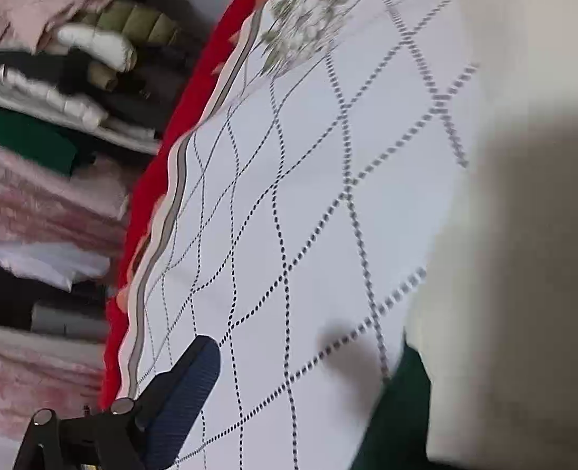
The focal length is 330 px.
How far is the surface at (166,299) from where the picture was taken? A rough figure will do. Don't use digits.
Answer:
three hundred six millimetres
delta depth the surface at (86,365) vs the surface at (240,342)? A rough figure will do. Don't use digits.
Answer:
one thousand two hundred seventy-two millimetres
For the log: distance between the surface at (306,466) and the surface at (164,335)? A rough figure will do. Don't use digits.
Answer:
two hundred eight millimetres
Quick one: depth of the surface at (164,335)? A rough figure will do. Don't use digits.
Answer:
two hundred ninety-four millimetres
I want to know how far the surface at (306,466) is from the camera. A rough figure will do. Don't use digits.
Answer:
one hundred thirty-three millimetres
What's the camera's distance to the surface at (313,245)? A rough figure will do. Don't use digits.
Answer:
one hundred seventy-three millimetres
